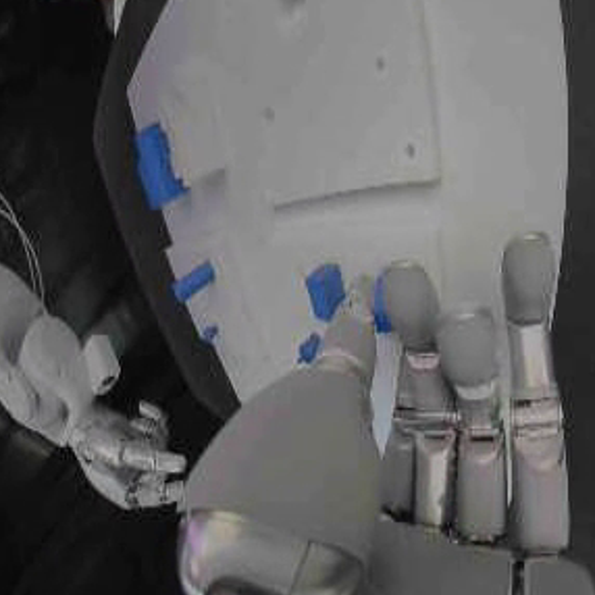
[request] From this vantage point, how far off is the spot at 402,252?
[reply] Roughly 12.2cm
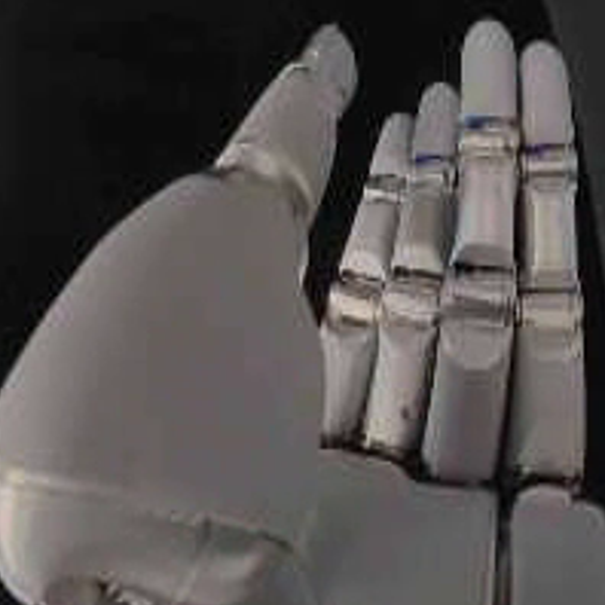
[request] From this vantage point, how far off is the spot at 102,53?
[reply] Roughly 71.4cm
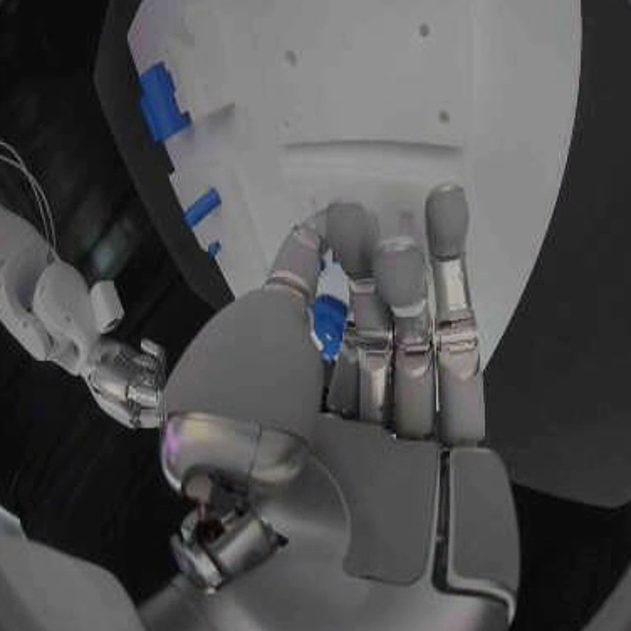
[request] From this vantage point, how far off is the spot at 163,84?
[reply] Roughly 12.9cm
